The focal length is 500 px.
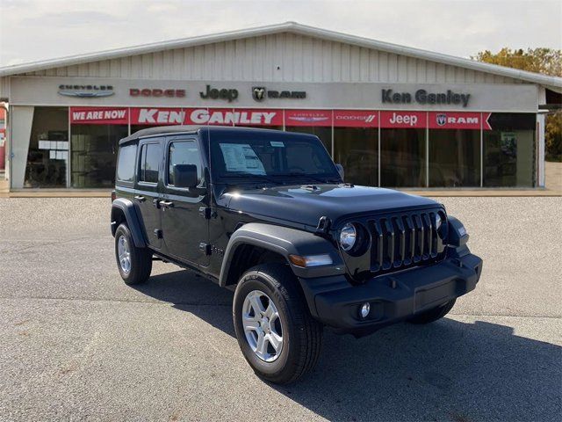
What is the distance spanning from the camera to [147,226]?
579 cm

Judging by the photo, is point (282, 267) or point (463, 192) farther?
point (463, 192)

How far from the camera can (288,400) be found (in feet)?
11.1

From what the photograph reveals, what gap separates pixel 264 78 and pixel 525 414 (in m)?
16.7

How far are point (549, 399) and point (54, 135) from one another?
712 inches

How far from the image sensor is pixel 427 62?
18859 mm

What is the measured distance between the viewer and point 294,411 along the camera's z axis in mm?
3244

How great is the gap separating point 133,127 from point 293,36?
6.85 meters

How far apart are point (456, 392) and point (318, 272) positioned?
133 centimetres

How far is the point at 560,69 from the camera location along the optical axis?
4506 centimetres

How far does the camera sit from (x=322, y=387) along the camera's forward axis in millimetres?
3594

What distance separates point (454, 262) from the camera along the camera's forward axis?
4074 mm

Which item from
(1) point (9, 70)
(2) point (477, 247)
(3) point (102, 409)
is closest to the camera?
(3) point (102, 409)

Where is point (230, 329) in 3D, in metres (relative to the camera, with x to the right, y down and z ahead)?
(-0.49, 1.13, 4.77)

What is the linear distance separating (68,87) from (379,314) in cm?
1728

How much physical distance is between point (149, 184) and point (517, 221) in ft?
29.8

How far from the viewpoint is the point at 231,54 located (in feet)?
60.2

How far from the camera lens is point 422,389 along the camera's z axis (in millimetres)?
3568

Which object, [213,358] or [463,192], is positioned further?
[463,192]

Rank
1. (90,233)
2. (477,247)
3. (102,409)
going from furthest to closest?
(90,233), (477,247), (102,409)

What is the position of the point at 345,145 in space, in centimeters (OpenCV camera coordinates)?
(249, -252, 1912)

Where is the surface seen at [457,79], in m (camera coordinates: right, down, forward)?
(6.80, -5.05, 19.06)

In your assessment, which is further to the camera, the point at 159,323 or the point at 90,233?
the point at 90,233
